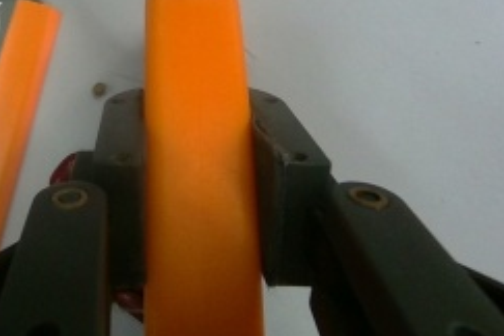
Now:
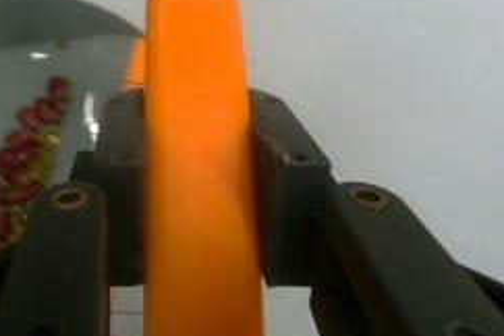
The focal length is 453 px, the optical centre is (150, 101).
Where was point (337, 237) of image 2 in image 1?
on the gripper
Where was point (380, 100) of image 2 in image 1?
[337, 82]
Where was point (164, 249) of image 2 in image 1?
moved
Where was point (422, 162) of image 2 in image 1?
[382, 167]
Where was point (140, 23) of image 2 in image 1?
out of view
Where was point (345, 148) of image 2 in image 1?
hidden
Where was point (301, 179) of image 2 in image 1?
on the gripper
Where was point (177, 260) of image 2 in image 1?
moved
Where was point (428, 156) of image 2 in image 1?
[390, 158]
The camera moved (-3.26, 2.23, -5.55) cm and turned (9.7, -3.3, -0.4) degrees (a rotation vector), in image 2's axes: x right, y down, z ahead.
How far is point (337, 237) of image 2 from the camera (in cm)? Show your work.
Match in image 1: it moves with the camera, so can't triangulate
Estimated depth ≈ 6.7 cm
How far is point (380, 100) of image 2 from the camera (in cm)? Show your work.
Match in image 1: (337, 82)
Lens distortion: small
Without the rotation = (337, 82) rotated by (-9.7, 3.3, 0.4) degrees = (370, 161)
Shift in y = 161 - 100 = 61 px
Pixels from centre = 161 - 101 = 60 px
Depth = (focal length · move down - pixels from centre · move ahead) / shift = (453 · 2.23 - 60 · (-5.55)) / 61 = (1010.19 - (-333)) / 61 = 1343.19 / 61 = 22.0 cm
